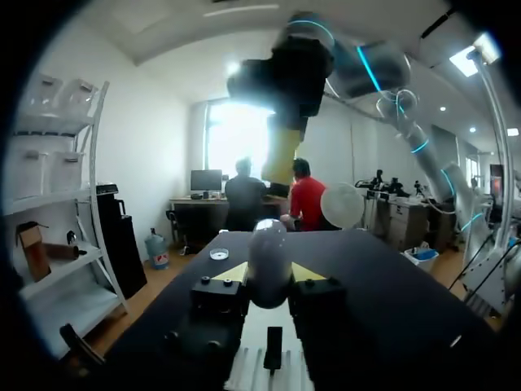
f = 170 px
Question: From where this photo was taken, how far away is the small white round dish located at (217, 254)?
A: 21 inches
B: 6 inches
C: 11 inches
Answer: A

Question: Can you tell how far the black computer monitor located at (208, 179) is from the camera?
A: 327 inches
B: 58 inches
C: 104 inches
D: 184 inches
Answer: C

